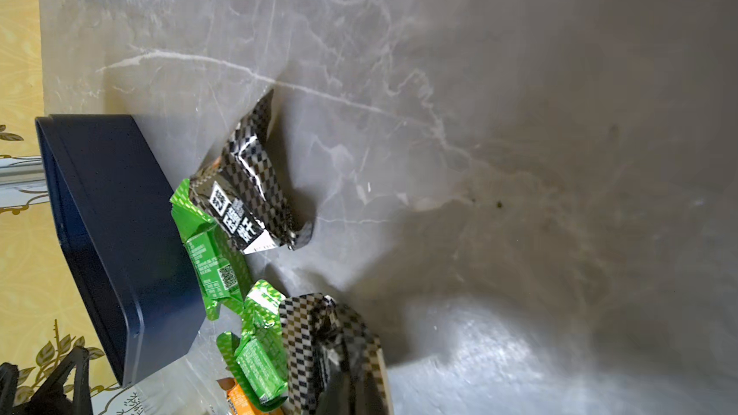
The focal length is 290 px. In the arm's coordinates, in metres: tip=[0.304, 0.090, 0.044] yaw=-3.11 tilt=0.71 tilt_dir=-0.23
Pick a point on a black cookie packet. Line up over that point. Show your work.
Black cookie packet: at (234, 188)
Where the gripper would land: (404, 326)
Gap right in the picture ≈ -0.068 m
Gap up in the picture ≈ 0.052 m
Picture right, in the arm's axes = (cos(yaw), sin(yaw)) = (cos(-3.11), sin(-3.11)) = (-1.000, -0.032)
Picture up, in the arm's axes = (-sin(yaw), cos(yaw)) = (0.032, -1.000)
Move = gap right × picture right + gap up × picture up = -0.068 × (-1.000, -0.032) + 0.052 × (0.032, -1.000) = (0.070, -0.050) m
Goal = tip + move = (0.304, 0.090) + (0.070, -0.050) = (0.374, 0.040) m
Length of the move = √(0.070² + (-0.050)²) = 0.086 m
Lined up before moving (within 0.02 m)? 0.086 ≥ 0.02, so no
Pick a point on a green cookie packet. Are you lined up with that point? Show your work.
Green cookie packet: at (254, 353)
Where the gripper would land: (404, 326)
Gap right in the picture ≈ -0.091 m
Gap up in the picture ≈ -0.050 m
Picture right, in the arm's axes = (cos(yaw), sin(yaw)) = (cos(-3.11), sin(-3.11)) = (-1.000, -0.032)
Picture up, in the arm's axes = (-sin(yaw), cos(yaw)) = (0.032, -1.000)
Move = gap right × picture right + gap up × picture up = -0.091 × (-1.000, -0.032) + (-0.050) × (0.032, -1.000) = (0.089, 0.053) m
Goal = tip + move = (0.304, 0.090) + (0.089, 0.053) = (0.393, 0.143) m
Length of the move = √(0.089² + 0.053²) = 0.104 m
Lined up (within 0.02 m)? 0.104 ≥ 0.02, so no
